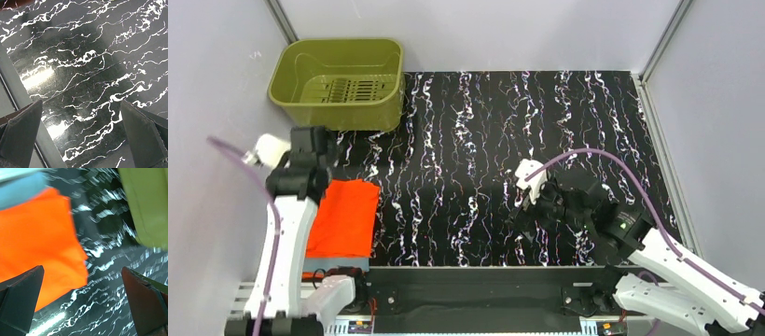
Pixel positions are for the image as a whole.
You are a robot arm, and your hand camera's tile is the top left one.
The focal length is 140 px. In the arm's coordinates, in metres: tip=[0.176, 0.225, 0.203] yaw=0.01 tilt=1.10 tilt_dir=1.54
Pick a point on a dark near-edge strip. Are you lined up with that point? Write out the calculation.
Dark near-edge strip: pixel (7, 70)
Going straight down, the gripper lands at: (76, 111)
Error right in the picture ≈ -0.173 m
Error up in the picture ≈ 0.101 m
Picture right, in the arm's axes = (cos(yaw), sin(yaw)) = (cos(0.01), sin(0.01)) = (1.000, 0.010)
Picture up, in the arm's axes = (-sin(yaw), cos(yaw)) = (-0.010, 1.000)
Move = error right × picture right + error up × picture up = -0.173 × (1.000, 0.010) + 0.101 × (-0.010, 1.000) = (-0.174, 0.099) m
Goal = tip + move = (0.176, 0.225) + (-0.174, 0.099) = (0.002, 0.324) m
Distance to move = √((-0.174)² + 0.099²) = 0.200 m
Lined up (within 0.02 m)? 0.200 ≥ 0.02, so no
